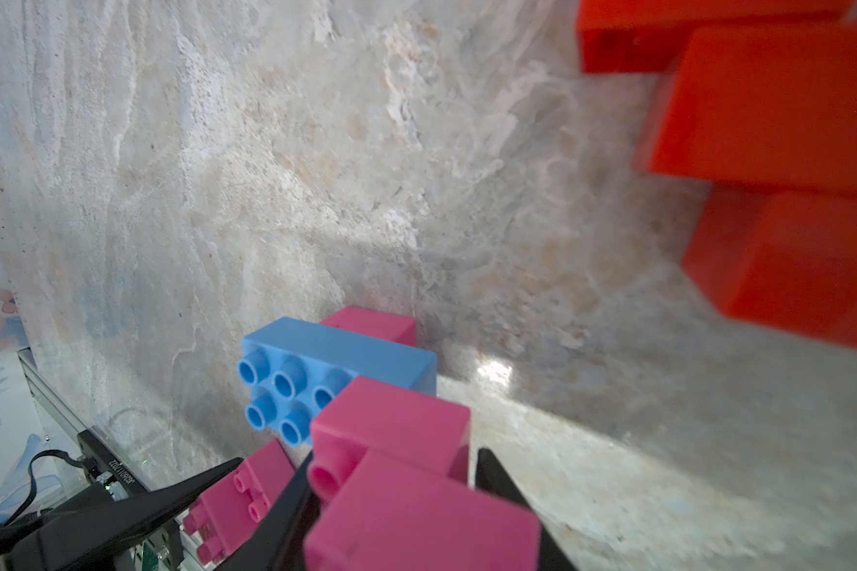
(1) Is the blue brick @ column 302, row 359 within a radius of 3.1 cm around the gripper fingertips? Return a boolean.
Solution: false
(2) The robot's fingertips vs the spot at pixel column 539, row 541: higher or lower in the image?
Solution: higher
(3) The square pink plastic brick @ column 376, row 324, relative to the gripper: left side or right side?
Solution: left
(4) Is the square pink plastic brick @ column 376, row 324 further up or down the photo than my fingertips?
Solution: up
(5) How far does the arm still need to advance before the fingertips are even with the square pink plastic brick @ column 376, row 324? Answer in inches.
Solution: roughly 1.6 in
